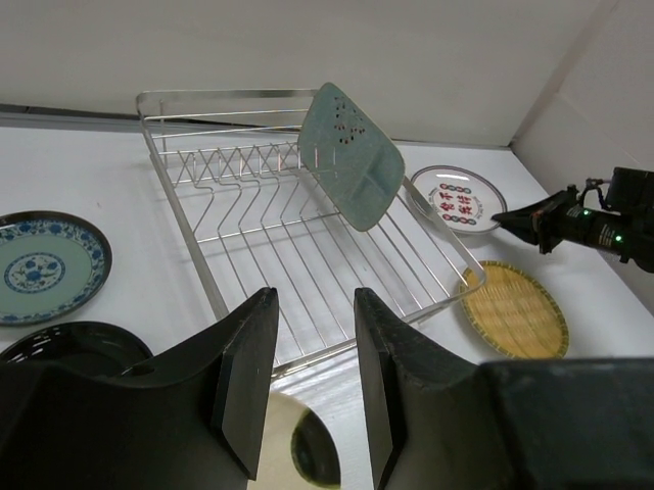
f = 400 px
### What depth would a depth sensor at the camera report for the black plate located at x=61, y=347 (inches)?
14.8 inches

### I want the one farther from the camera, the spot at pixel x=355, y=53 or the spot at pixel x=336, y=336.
The spot at pixel x=355, y=53

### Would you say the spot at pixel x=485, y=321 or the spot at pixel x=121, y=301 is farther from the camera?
The spot at pixel x=485, y=321

